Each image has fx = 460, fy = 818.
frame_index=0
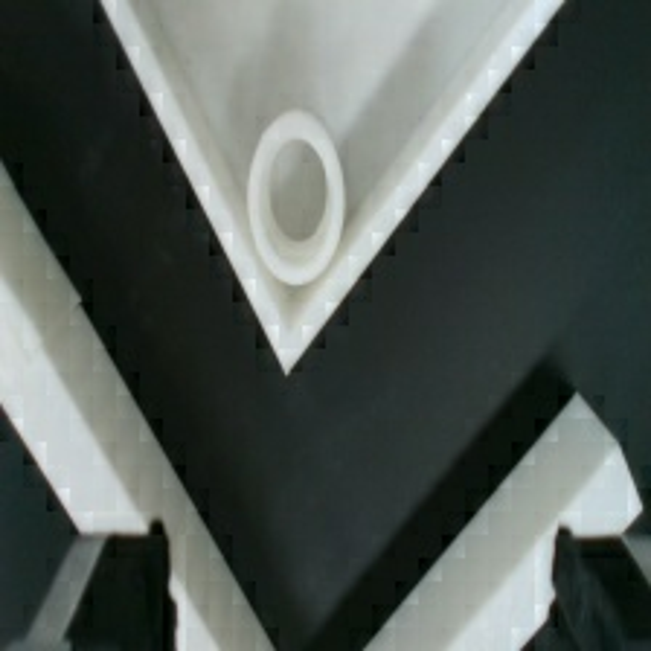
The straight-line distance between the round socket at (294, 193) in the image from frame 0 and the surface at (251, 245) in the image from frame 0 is 3.1 centimeters.
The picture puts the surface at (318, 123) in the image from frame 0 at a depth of 14.6 centimeters.
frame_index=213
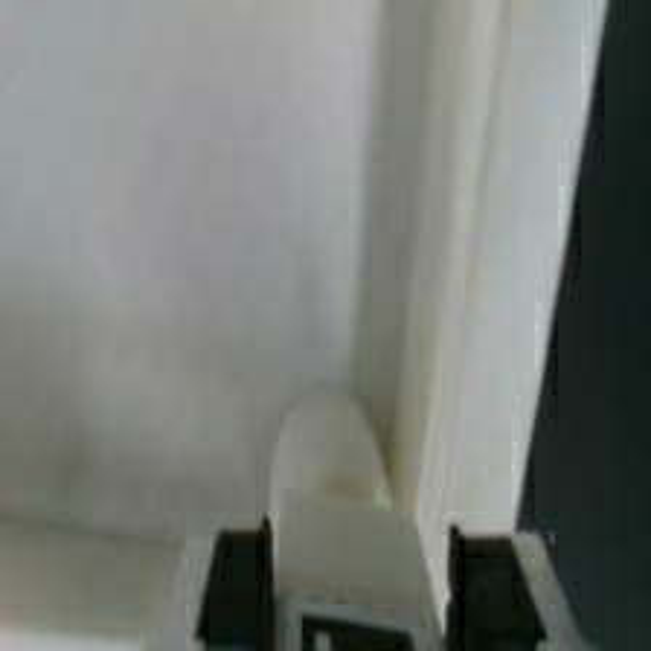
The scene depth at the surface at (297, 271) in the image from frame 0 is 15.2 centimeters.
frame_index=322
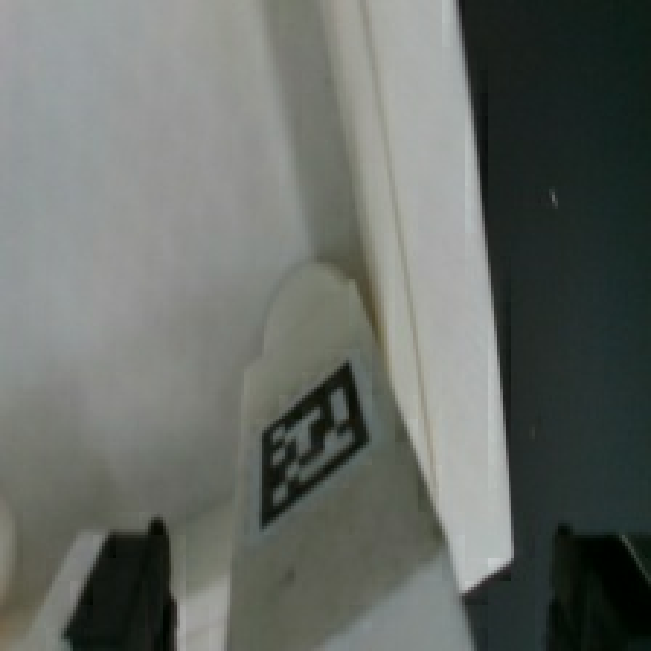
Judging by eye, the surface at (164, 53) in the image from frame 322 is 12.5 centimeters from the camera.
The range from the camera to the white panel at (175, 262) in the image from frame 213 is 12.6 centimeters.
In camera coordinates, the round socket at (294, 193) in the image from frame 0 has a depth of 17.6 centimeters.
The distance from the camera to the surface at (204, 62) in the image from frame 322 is 12.7 centimeters.
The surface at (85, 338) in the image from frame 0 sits 17.9 centimeters from the camera.
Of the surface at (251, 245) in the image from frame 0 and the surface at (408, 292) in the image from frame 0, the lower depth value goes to the surface at (251, 245) in the image from frame 0.
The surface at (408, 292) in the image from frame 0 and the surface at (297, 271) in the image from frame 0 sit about 5.6 centimeters from each other.
